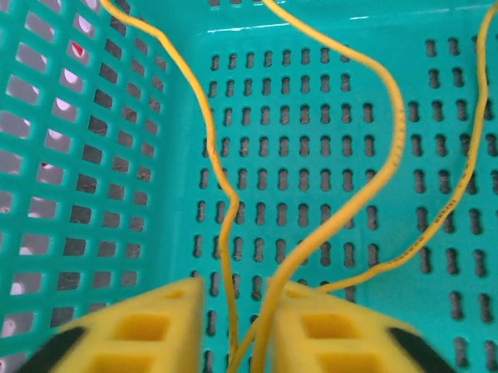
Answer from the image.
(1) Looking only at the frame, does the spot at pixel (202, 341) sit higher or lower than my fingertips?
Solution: lower
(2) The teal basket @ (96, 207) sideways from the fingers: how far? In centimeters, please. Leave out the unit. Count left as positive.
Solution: 4.9
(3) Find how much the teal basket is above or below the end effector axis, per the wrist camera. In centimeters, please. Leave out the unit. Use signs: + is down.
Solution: -1.2
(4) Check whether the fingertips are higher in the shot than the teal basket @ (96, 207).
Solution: no
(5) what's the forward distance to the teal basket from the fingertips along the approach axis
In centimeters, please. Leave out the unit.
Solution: 2.8
